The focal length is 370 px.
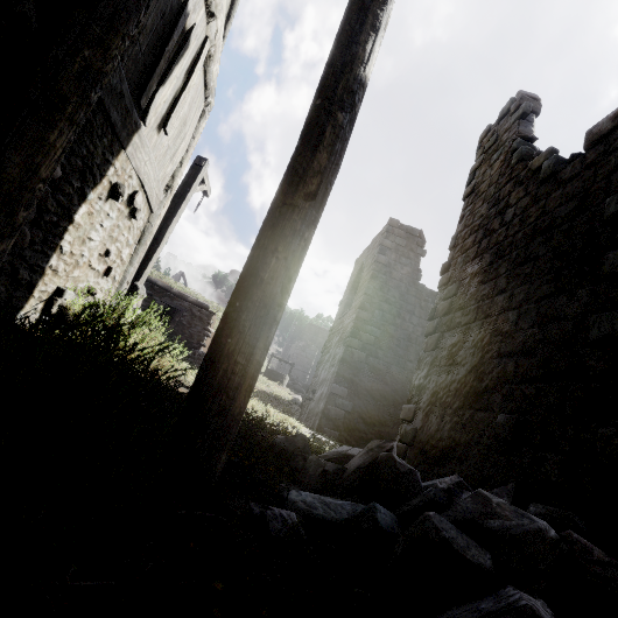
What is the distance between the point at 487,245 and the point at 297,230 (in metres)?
6.09

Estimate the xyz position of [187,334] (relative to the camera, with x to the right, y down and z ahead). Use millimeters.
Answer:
(-5545, 1123, 17508)

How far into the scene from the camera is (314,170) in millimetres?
2972

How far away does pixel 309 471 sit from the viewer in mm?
3908

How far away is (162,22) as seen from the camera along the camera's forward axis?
170 inches

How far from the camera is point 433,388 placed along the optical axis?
7556 mm

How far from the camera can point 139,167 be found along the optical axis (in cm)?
553

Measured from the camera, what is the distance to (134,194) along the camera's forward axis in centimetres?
583

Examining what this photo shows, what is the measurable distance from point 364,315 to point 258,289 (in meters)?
13.8

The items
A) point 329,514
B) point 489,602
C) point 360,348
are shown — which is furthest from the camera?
point 360,348

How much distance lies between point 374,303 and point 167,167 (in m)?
11.4

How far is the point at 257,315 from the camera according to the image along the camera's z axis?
110 inches

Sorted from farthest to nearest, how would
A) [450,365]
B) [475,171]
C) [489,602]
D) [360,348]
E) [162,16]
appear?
[360,348] > [475,171] > [450,365] > [162,16] > [489,602]

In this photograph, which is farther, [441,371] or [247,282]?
[441,371]

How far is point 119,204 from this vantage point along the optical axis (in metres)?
5.59

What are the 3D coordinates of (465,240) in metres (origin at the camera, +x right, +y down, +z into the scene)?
(3.85, -1.68, 8.89)

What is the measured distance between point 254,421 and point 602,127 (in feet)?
22.3

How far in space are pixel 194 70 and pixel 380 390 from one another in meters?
13.2

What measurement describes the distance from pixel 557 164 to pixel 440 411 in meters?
4.84

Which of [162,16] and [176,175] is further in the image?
[176,175]

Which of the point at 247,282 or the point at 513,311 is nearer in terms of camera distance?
the point at 247,282

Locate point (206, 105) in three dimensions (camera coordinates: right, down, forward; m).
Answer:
(-2.07, -4.15, 7.60)

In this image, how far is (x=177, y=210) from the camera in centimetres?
902
